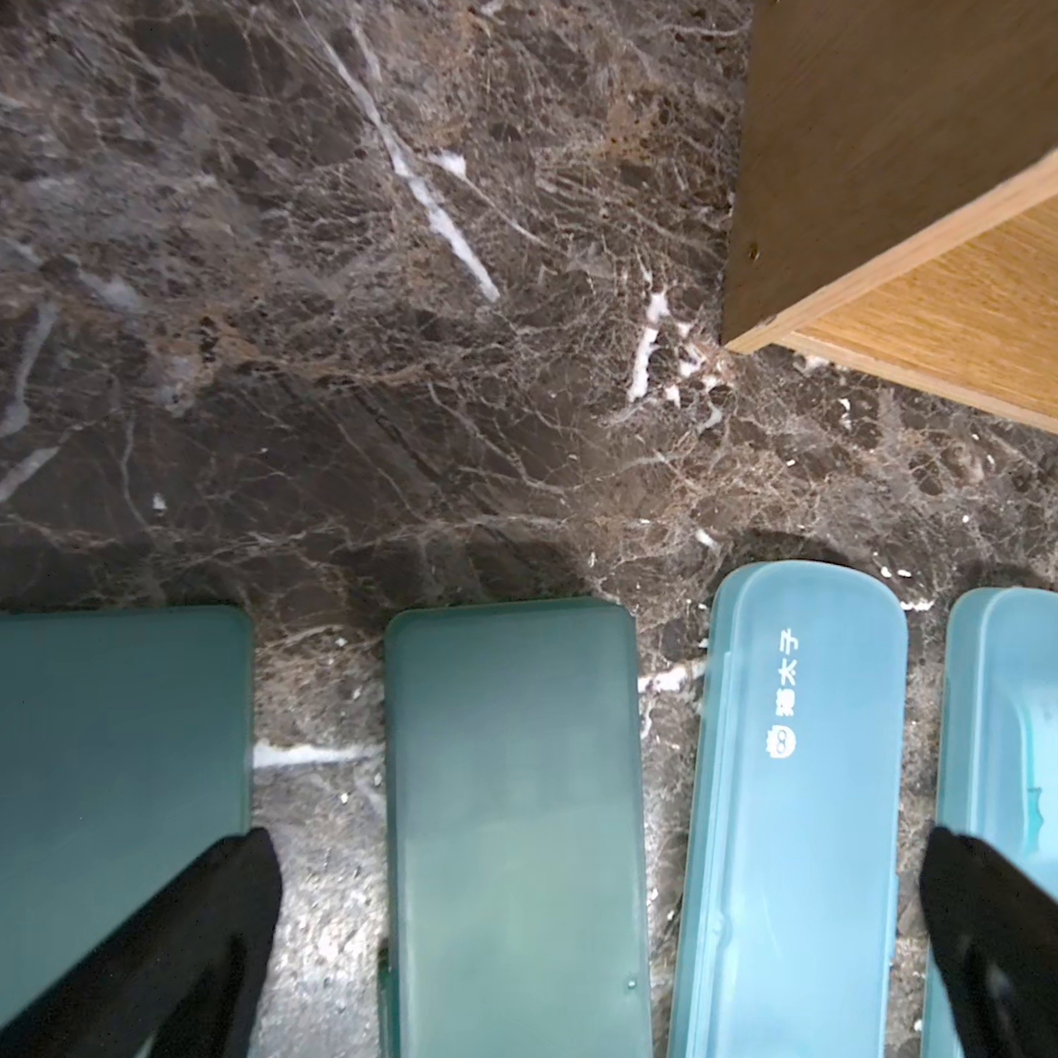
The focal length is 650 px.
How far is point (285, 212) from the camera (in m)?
0.186
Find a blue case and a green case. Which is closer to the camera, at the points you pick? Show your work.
Blue case: pixel (792, 838), depth ~ 20.5 cm
Green case: pixel (514, 788), depth ~ 16.9 cm
Compare the depths: 16.9 < 20.5
Answer: green case
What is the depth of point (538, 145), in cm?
21.7
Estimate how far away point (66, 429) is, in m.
0.162
